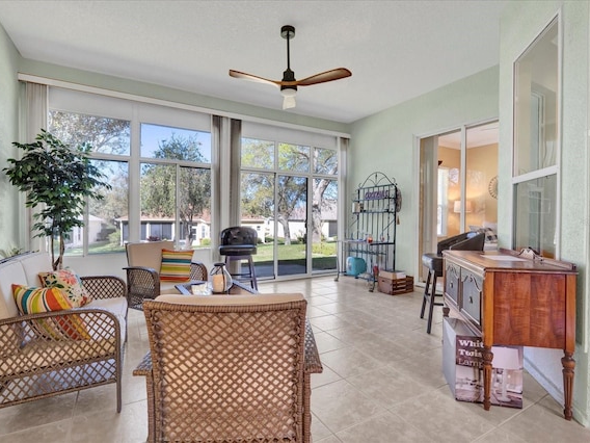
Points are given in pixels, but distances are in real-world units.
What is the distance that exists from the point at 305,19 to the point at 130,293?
11.0ft

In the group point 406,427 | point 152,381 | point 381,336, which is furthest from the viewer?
point 381,336

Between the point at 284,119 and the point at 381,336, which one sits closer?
the point at 381,336

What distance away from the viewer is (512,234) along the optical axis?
2786 mm

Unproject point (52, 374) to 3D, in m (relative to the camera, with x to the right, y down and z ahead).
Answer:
(-1.49, 0.94, 1.90)

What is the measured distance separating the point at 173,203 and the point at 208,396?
4194 millimetres

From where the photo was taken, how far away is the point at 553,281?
74.3 inches

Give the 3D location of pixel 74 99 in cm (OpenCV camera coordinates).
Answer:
(-296, -163, 414)

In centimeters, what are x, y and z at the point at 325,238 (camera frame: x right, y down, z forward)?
(62, 35, 649)

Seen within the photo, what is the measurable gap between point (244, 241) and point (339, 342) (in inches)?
102

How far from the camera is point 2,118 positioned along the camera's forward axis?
324 cm

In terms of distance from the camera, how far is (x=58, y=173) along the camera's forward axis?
11.1 feet

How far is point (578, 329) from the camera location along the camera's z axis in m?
1.91

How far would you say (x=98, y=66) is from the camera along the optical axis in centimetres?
404

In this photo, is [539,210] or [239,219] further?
[239,219]

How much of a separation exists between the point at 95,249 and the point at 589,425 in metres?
5.17

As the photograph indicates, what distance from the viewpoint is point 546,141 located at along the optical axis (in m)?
2.38

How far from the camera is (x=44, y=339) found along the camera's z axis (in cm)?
178

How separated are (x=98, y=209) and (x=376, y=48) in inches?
165

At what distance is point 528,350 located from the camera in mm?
2566

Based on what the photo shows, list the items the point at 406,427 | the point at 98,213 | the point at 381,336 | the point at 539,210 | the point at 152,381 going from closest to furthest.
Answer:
the point at 152,381 < the point at 406,427 < the point at 539,210 < the point at 381,336 < the point at 98,213

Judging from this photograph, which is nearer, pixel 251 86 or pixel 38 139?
pixel 38 139

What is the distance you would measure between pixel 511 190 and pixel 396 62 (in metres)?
2.21
